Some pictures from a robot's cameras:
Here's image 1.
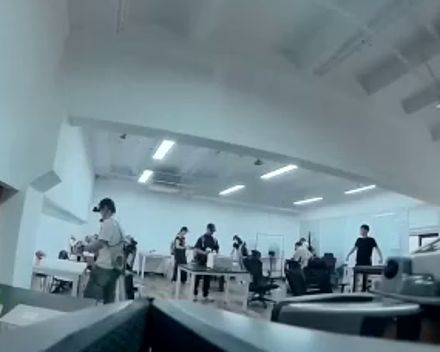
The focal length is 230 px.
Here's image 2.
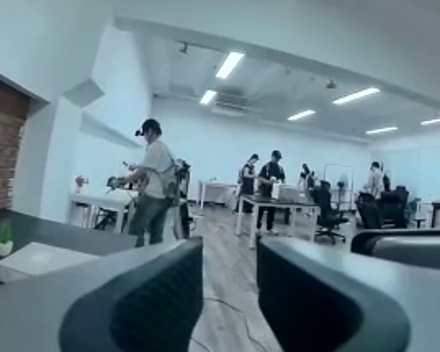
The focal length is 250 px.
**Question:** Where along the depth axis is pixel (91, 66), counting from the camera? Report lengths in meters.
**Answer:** Around 1.30 m.

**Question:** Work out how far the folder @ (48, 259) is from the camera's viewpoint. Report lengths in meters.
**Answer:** I'd say 0.72 m.

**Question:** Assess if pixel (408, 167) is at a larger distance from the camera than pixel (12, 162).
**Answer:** Yes.

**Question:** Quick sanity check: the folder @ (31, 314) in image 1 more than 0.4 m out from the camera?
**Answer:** Yes.

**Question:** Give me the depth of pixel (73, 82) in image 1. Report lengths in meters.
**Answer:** Looks like 1.66 m.

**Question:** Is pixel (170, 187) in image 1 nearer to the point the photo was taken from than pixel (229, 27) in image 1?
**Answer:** No.

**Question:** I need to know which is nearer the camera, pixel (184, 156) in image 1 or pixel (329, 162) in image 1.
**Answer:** Pixel (329, 162) in image 1 is the nearer one.

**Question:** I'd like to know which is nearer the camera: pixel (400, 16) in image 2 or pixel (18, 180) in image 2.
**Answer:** Pixel (18, 180) in image 2, I think.

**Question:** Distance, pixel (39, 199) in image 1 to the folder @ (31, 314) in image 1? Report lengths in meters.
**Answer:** About 1.19 m.

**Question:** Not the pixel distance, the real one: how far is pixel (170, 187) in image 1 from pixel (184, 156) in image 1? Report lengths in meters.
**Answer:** ~0.78 m

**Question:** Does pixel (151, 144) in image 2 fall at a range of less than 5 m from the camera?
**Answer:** Yes.

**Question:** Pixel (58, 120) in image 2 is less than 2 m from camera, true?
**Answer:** Yes.

